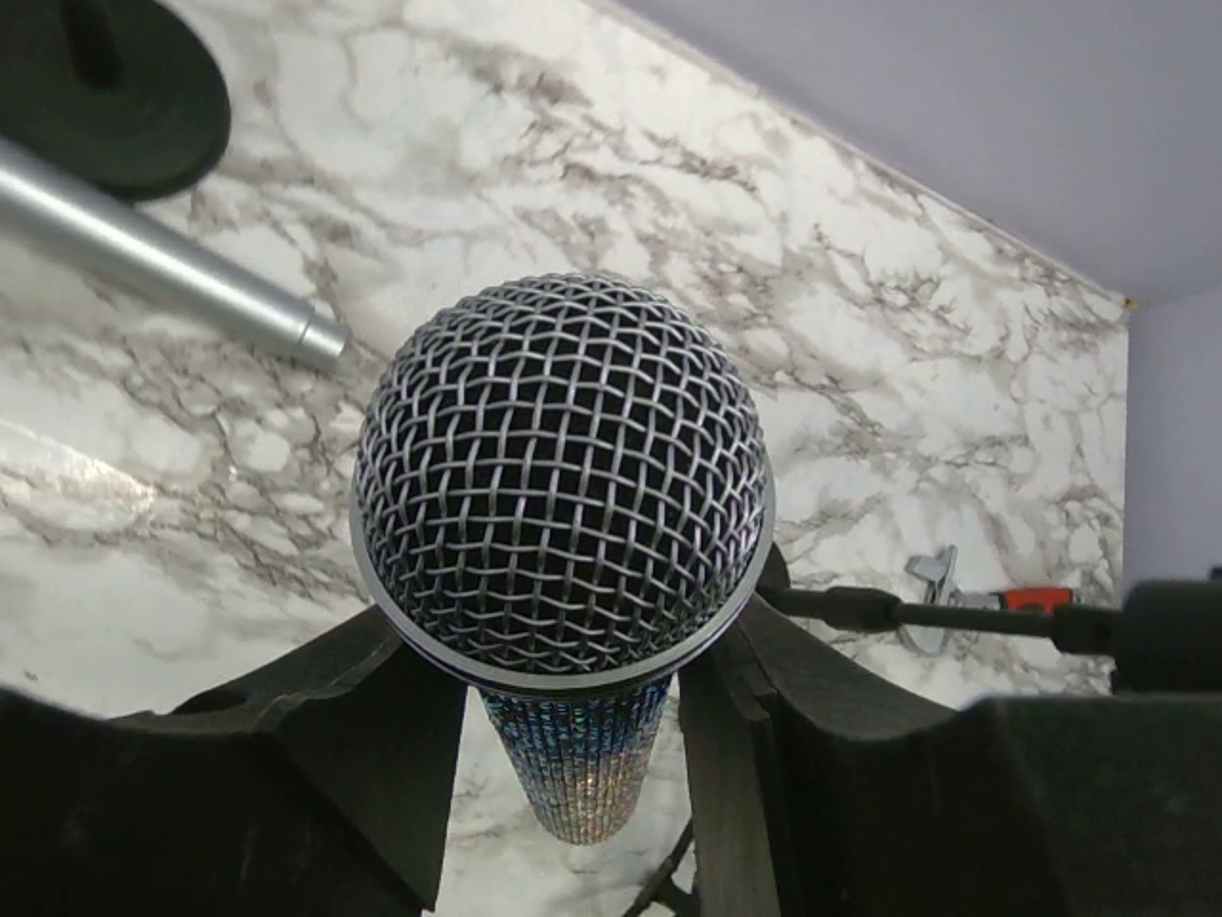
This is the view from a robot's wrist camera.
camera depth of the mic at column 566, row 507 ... 3.2 inches.
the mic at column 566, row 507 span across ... 2.0 inches.
